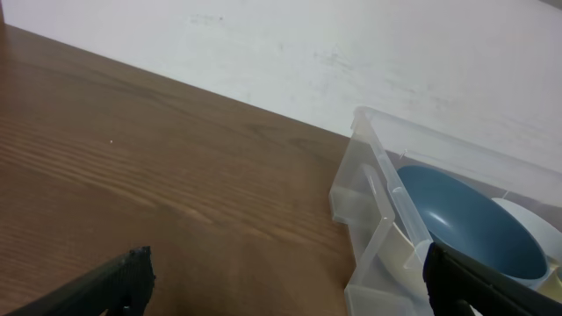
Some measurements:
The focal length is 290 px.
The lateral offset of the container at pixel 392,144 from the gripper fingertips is 0.16 metres to the right.
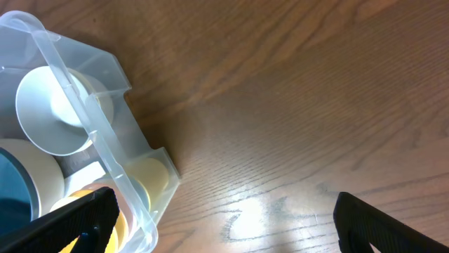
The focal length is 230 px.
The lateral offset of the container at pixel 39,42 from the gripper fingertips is 0.17 metres to the left.
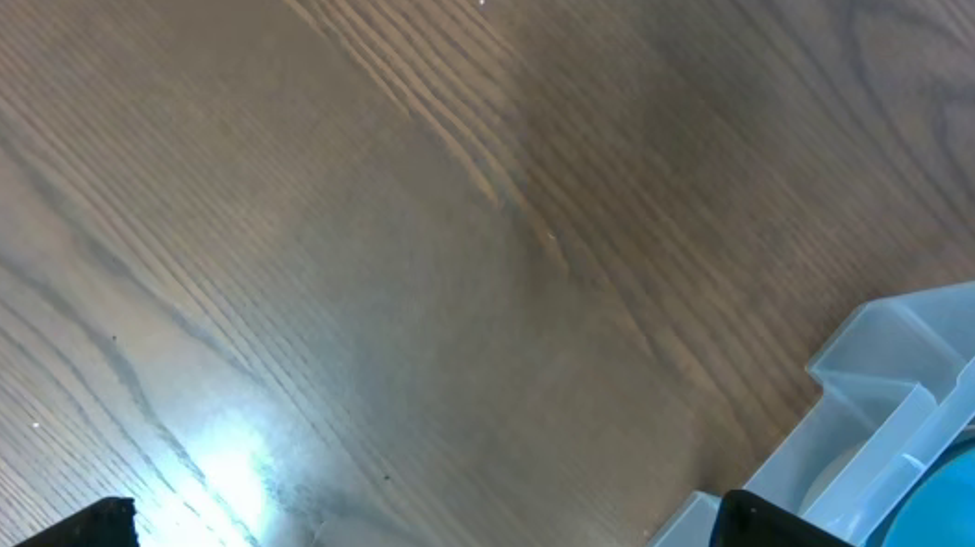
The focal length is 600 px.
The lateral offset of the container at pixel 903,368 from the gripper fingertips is 0.31 metres to the right.
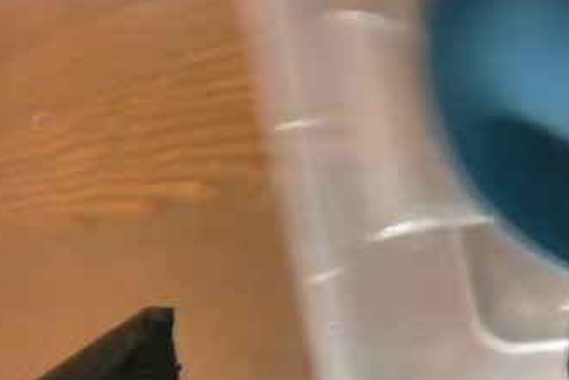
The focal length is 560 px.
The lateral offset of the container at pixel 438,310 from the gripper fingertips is 0.04 metres to the right.
